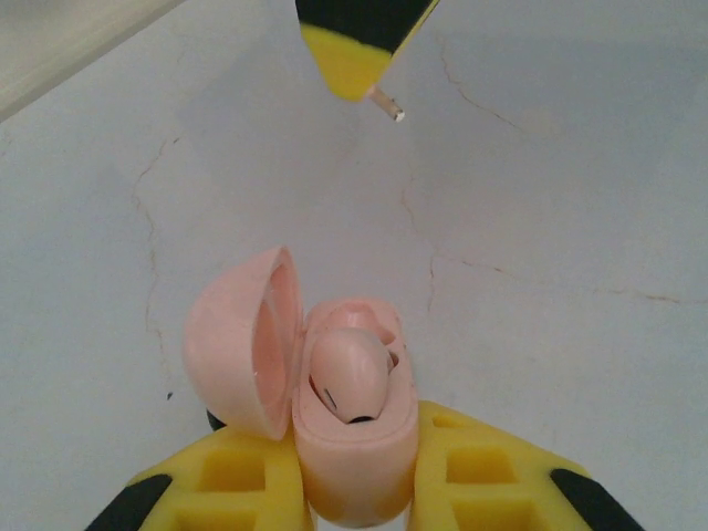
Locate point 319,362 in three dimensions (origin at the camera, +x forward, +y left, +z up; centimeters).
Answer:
(6.9, 0.6, -1.5)

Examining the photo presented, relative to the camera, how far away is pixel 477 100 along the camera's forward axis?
33.0 cm

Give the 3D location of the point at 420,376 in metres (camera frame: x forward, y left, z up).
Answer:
(0.202, -0.031, -0.052)

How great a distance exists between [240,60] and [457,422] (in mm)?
455

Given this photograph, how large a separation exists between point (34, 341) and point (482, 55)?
0.39m

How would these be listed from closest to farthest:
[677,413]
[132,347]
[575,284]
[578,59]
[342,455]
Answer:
[342,455] → [677,413] → [575,284] → [132,347] → [578,59]

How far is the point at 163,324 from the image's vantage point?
0.25 meters

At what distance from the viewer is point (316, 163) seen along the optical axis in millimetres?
315

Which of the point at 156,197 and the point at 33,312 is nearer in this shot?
the point at 33,312

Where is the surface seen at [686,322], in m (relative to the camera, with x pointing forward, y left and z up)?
(0.197, -0.152, -0.026)

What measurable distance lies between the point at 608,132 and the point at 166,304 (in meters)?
0.30

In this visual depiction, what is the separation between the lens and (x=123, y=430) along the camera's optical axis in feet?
0.69

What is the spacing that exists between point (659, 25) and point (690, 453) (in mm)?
346

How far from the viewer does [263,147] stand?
1.108ft

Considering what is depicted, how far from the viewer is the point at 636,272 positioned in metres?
0.22

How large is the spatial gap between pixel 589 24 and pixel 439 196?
24.2 centimetres

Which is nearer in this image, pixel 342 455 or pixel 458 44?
pixel 342 455

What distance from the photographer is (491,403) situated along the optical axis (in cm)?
18.9

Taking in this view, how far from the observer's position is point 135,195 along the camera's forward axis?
1.073 feet

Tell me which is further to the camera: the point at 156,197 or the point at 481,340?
the point at 156,197

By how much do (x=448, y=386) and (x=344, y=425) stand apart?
144 millimetres

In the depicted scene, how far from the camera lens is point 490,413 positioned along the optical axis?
187 mm

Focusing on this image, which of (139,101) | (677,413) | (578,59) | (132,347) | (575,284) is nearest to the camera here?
(677,413)
